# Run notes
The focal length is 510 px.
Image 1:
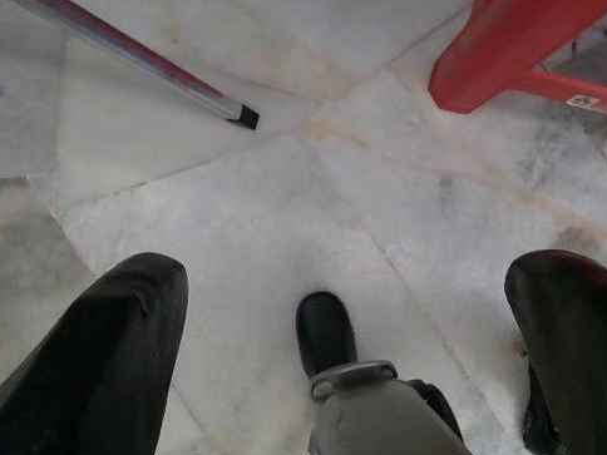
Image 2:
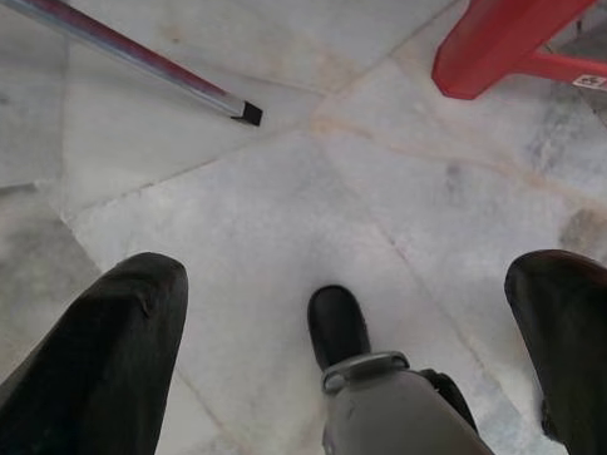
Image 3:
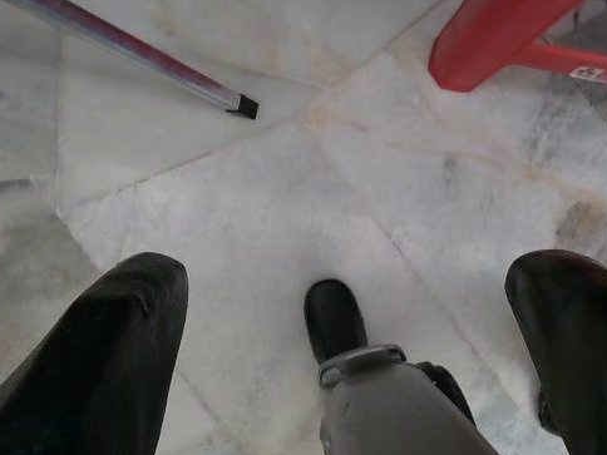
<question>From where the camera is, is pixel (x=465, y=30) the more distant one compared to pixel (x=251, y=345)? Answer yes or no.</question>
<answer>No</answer>
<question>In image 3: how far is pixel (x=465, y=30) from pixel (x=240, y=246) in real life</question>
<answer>36.1 centimeters</answer>
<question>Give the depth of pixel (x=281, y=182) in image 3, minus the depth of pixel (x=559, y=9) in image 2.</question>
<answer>22.4 centimeters</answer>
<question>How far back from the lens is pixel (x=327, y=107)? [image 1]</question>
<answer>66.0 centimeters</answer>
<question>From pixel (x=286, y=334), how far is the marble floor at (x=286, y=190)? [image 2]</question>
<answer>18.3 centimeters</answer>
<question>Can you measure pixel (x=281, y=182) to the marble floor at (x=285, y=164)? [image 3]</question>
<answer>2.3 centimeters</answer>
